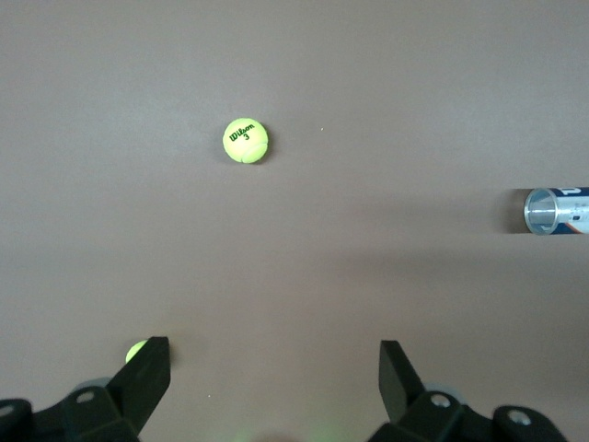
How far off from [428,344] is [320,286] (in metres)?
0.223

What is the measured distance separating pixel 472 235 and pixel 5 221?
0.805 m

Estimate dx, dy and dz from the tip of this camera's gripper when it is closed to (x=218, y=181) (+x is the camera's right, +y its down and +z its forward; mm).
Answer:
(-122, -134, 433)

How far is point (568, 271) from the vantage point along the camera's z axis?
61.4 cm

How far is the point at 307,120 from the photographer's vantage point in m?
0.578

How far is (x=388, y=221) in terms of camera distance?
1.981 ft

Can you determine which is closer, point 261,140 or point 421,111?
point 261,140

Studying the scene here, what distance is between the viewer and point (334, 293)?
627mm

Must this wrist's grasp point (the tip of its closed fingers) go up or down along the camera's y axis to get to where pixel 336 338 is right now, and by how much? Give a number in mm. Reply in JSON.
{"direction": "down", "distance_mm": 142}

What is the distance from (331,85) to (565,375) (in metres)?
0.664

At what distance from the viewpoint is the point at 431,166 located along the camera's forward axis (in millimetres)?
587

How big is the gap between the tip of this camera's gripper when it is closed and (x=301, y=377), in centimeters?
53.7

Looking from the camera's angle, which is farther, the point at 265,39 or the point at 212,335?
the point at 212,335

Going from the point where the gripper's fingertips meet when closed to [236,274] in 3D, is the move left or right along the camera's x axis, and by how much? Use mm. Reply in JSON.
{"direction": "left", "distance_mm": 97}

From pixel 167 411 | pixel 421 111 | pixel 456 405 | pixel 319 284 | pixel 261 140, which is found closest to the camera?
pixel 456 405

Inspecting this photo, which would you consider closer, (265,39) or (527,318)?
(265,39)

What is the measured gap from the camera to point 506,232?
0.604m

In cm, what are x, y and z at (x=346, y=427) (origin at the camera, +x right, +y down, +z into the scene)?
(9.3, 38.4, 67.1)

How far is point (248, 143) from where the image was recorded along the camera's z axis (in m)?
0.528

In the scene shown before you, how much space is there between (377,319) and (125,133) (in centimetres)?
53.6

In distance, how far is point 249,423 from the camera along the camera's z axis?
673 millimetres

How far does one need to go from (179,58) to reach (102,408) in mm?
578

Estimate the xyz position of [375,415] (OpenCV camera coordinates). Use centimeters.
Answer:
(14.6, 35.8, 66.6)

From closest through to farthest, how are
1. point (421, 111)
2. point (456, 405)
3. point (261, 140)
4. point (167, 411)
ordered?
1. point (456, 405)
2. point (261, 140)
3. point (421, 111)
4. point (167, 411)

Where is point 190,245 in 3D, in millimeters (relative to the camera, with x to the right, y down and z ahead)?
(-184, 35, 617)

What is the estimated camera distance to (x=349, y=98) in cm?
57.1

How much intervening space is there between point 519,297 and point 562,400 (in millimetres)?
220
